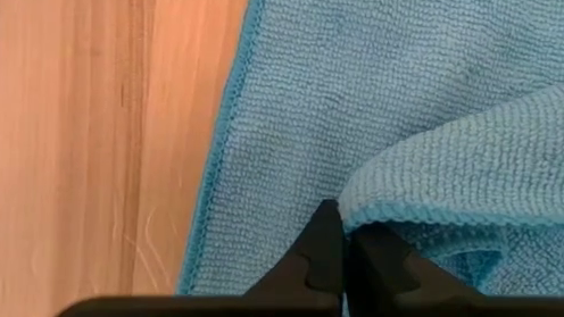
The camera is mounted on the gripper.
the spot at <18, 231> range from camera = 122 millimetres
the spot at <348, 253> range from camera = 84 millimetres
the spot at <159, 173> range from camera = 118 millimetres
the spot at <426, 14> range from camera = 109 millimetres
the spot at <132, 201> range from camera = 119 millimetres
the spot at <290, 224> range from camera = 114 millimetres
